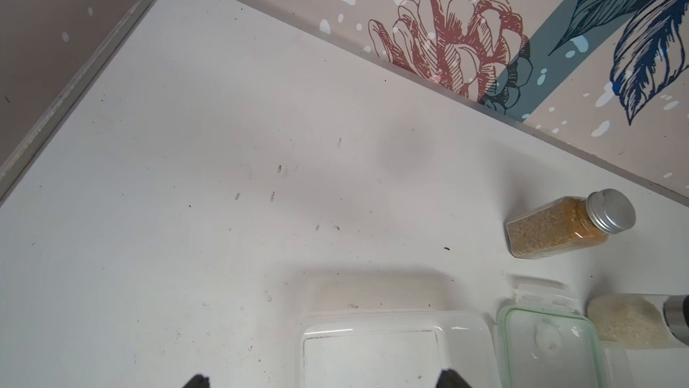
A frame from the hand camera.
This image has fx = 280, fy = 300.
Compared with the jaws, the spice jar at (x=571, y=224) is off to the right.
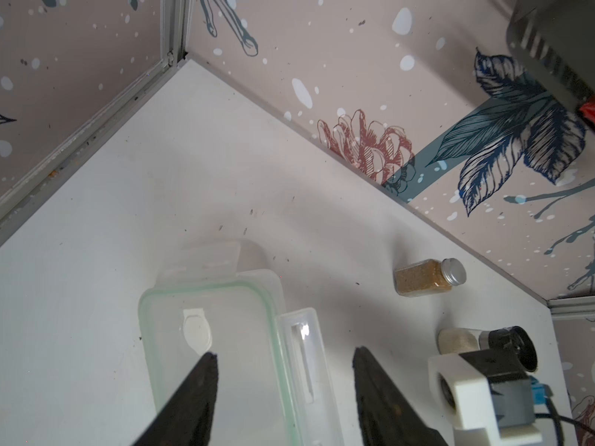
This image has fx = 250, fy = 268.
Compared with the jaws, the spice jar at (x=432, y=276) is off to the right.
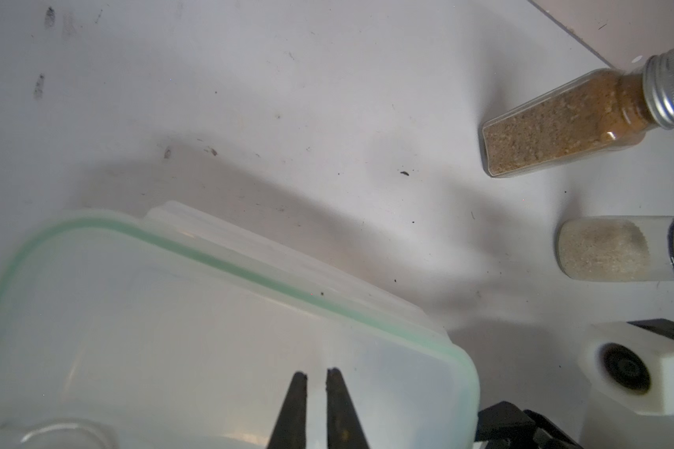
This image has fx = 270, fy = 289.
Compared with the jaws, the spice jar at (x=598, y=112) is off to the right.
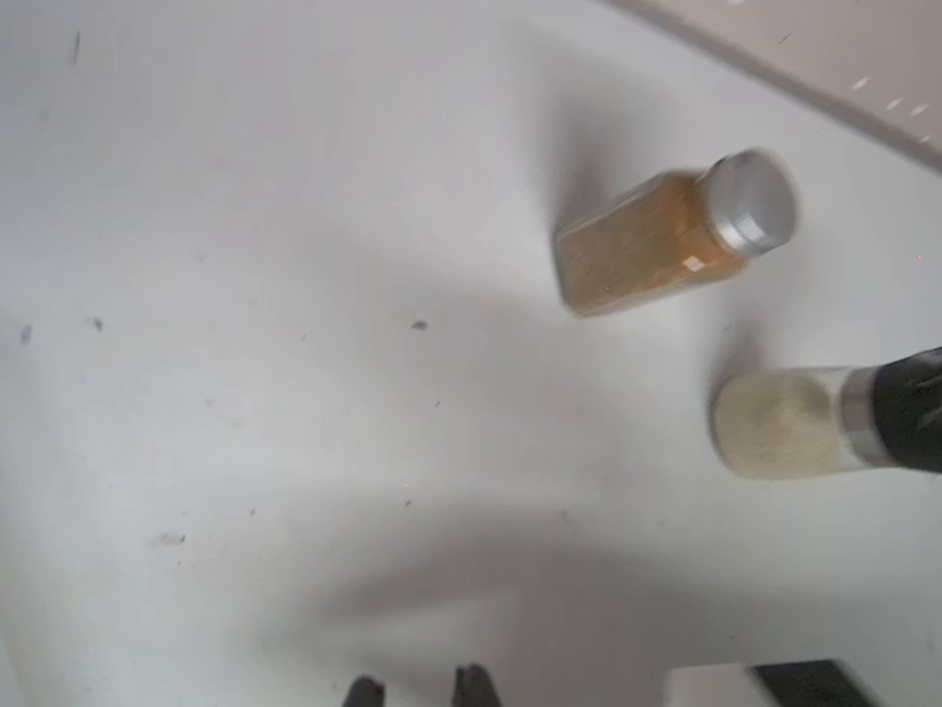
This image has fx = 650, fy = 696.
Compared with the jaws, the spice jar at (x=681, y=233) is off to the right.
